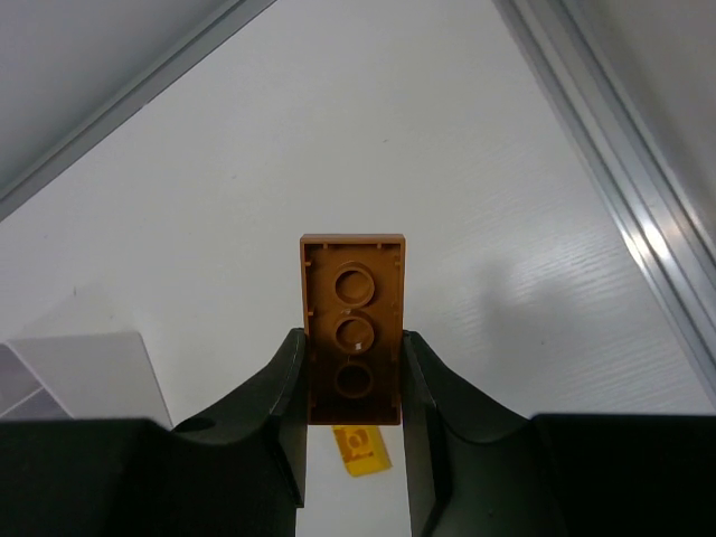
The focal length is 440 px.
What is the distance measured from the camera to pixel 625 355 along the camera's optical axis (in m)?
0.310

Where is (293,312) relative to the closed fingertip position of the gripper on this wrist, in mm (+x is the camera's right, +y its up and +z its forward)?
(-65, -15, 266)

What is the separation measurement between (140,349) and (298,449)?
0.461 meters

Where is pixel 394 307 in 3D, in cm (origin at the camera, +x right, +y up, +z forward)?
(0.9, -1.0, 13.3)

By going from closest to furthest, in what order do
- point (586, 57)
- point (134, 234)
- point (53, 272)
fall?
point (586, 57) < point (134, 234) < point (53, 272)

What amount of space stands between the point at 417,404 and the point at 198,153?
0.455m

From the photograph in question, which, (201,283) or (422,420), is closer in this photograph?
(422,420)

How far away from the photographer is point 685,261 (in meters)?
0.301

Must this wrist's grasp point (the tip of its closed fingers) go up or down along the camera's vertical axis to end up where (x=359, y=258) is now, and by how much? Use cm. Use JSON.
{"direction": "up", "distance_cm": 2.6}

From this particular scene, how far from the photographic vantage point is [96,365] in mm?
426

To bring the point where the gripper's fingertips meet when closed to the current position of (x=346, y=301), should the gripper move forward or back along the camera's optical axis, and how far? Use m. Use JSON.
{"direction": "back", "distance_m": 0.018}

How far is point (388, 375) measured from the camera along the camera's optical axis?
0.451ft

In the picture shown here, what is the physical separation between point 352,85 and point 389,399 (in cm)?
33.9

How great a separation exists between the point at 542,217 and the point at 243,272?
280 mm

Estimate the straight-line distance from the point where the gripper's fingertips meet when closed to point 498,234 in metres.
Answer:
0.231

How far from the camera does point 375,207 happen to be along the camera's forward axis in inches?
15.28

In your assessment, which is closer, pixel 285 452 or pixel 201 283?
pixel 285 452

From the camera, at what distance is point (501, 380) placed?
34.2 cm

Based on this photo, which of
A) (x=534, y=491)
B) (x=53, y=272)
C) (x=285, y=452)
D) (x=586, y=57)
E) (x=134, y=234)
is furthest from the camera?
(x=53, y=272)

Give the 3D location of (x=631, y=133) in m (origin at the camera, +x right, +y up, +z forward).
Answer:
(0.194, 0.103, 0.319)

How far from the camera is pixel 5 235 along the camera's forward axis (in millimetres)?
592

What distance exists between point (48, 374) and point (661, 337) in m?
0.492

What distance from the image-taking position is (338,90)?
0.407 meters

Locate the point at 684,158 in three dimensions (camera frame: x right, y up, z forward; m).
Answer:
(0.221, 0.080, 0.302)

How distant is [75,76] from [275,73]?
266 millimetres

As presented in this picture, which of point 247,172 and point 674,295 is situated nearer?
point 674,295

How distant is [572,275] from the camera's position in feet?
1.069
